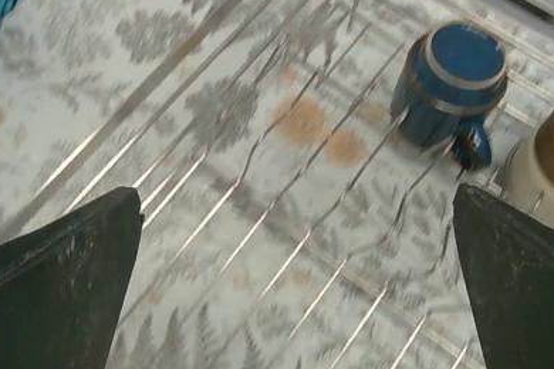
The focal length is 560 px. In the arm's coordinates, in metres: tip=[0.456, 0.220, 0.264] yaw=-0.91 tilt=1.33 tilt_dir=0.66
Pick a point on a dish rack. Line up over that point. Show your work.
Dish rack: pixel (299, 249)
Where the gripper would land: (297, 320)
Gap right in the image ≈ 0.002 m
Gap up in the image ≈ 0.048 m
Image right, in the arm's axes = (cos(yaw), sin(yaw)) = (cos(-0.91), sin(-0.91)) = (0.614, -0.790)
Image up, in the arm's axes = (-sin(yaw), cos(yaw)) = (0.790, 0.614)
Move = gap right * image right + gap up * image up = 0.002 * (0.614, -0.790) + 0.048 * (0.790, 0.614) = (0.039, 0.028) m
Target = tip + move = (0.456, 0.220) + (0.039, 0.028) = (0.495, 0.248) m
Length of the move = sqrt(0.039^2 + 0.028^2) = 0.048 m
Already lined up (within 0.02 m)? 0.048 >= 0.02, so no
